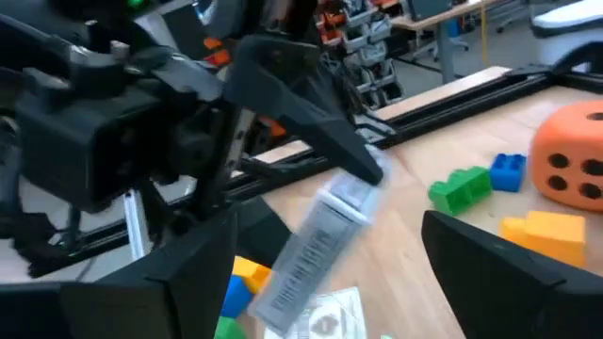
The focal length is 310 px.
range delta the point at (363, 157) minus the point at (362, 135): -40.6cm.
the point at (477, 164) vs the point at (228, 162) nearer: The point at (228, 162).
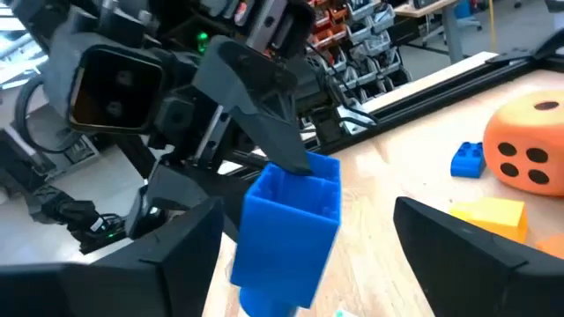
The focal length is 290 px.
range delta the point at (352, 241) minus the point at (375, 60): -167.0cm.
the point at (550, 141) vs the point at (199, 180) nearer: The point at (199, 180).
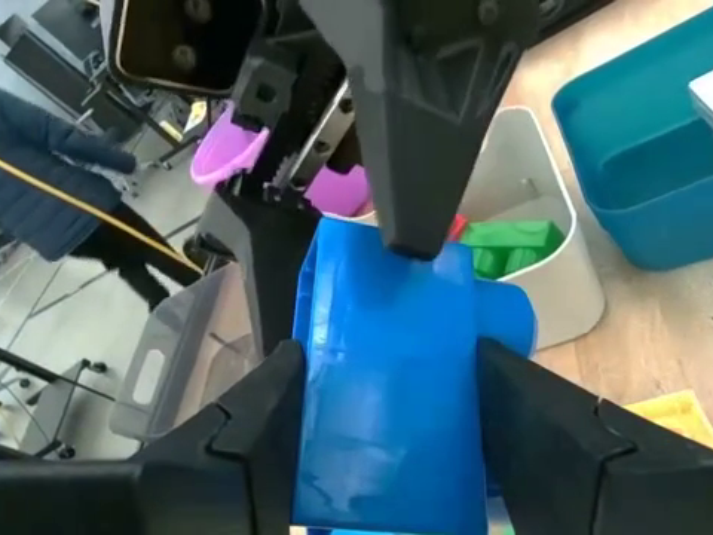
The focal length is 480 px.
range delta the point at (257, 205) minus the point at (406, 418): 9.3cm.
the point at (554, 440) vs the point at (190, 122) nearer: The point at (554, 440).
